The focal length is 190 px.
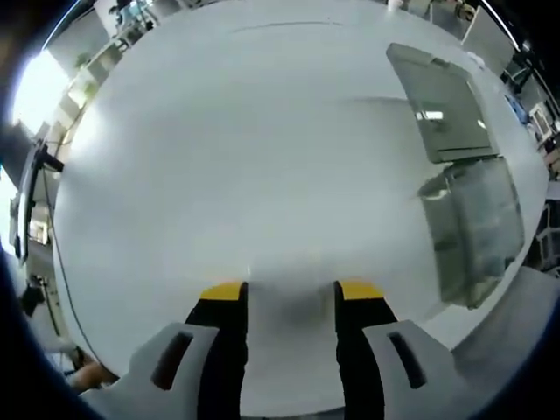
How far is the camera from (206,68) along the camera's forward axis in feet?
0.663

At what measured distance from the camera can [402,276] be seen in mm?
122

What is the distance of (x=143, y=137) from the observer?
170 millimetres

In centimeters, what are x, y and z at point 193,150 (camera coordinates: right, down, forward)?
(-9.0, -5.0, 15.9)

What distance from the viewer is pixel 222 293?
88 mm

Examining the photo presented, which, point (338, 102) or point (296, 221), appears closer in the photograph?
point (296, 221)

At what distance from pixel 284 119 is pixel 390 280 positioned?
169 mm

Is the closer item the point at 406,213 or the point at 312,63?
the point at 406,213

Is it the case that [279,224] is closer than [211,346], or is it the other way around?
[211,346]

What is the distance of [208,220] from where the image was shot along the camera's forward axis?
0.458 ft

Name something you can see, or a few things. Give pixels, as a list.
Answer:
- divider [440,103]
- fixture [472,228]

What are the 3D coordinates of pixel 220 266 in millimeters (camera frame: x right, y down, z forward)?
(-51, 48, 129)

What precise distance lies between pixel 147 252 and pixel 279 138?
16.2 cm

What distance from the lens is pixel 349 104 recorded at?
17.0cm

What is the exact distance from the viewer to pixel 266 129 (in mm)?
162

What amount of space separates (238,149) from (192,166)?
4.6 cm

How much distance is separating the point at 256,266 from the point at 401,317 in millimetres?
128

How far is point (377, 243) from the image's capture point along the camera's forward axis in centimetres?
13.1
